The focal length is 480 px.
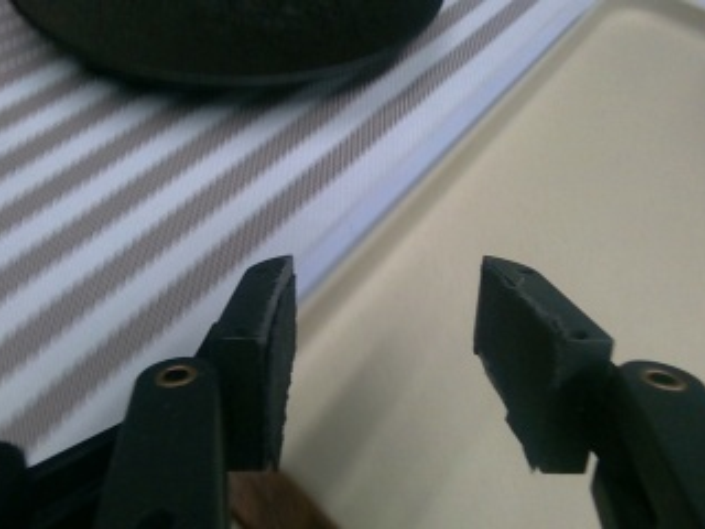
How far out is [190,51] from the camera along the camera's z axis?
20.1 cm

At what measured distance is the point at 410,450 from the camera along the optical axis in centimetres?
13.4

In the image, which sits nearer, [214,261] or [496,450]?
[496,450]

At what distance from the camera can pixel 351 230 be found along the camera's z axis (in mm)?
176

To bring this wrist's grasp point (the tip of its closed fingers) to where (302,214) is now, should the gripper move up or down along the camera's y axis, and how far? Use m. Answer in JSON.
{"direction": "up", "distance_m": 0.026}

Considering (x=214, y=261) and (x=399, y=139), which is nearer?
(x=214, y=261)

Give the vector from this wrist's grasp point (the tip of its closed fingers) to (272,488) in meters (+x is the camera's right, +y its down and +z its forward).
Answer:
(-0.028, 0.048, 0.005)

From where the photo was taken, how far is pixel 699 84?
0.248 m

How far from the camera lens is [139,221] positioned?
0.169 m

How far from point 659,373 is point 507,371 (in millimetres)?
25

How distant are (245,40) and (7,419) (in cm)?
17.4

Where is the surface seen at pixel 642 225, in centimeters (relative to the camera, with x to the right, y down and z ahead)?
(11.4, -1.5, 18.9)

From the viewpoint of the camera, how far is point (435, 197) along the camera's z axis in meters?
0.182

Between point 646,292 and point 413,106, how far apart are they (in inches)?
4.79

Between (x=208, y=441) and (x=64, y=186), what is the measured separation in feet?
0.513

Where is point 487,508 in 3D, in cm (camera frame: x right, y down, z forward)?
(3.7, 6.6, 12.9)

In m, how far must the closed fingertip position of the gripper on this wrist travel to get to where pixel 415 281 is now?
0.052

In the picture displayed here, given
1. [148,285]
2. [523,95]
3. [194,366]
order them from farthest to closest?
[523,95] → [148,285] → [194,366]

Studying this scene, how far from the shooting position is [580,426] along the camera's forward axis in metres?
0.074

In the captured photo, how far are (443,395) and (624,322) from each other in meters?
0.072

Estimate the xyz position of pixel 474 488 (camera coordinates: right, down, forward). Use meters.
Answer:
(0.034, 0.061, 0.131)

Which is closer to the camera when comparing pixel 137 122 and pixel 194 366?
pixel 194 366

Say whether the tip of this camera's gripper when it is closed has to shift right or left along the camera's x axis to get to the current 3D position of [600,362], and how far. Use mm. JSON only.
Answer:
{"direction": "right", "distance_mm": 28}

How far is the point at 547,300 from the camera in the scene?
3.19 inches

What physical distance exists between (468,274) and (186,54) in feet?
0.483

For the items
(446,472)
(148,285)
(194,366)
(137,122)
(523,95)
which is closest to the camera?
(194,366)

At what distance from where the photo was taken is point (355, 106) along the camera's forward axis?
21.4 cm
